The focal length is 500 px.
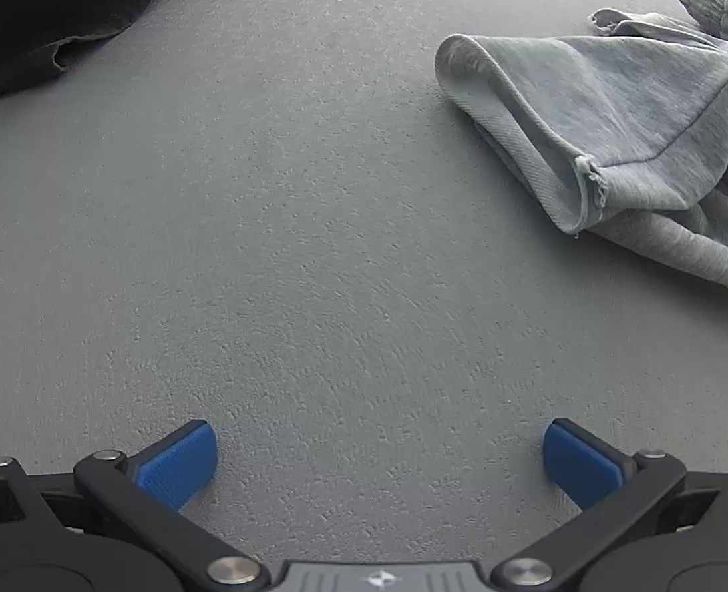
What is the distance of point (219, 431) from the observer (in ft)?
0.500

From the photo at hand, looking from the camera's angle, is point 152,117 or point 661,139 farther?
point 152,117

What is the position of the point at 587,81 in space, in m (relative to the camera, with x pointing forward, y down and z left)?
(0.193, -0.097, -0.099)

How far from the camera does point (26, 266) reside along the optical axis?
0.187 m

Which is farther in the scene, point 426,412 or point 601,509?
point 426,412

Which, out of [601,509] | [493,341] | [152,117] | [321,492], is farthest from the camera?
[152,117]

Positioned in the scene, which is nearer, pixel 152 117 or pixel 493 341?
pixel 493 341

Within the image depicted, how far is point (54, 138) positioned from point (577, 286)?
10.65 inches

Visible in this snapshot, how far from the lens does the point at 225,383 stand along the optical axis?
0.160 metres

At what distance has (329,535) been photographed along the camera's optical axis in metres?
0.136

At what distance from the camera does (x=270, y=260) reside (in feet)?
0.601

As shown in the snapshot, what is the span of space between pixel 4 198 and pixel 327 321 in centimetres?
19.0

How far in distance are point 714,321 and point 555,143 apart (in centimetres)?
9.8

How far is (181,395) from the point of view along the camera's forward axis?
0.158 m

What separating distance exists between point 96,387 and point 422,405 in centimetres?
11.5

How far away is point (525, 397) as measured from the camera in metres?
0.156

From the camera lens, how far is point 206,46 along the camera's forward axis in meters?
0.259

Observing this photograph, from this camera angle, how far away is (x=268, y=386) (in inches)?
6.28

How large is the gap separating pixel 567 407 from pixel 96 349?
0.554 ft

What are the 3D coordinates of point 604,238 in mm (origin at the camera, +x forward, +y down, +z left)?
(186, -24, -98)

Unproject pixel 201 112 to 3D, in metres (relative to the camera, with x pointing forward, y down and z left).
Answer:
(0.227, -0.091, 0.081)

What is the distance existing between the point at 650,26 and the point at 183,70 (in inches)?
10.66

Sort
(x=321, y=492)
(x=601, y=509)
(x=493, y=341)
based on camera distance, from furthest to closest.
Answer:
(x=493, y=341), (x=321, y=492), (x=601, y=509)
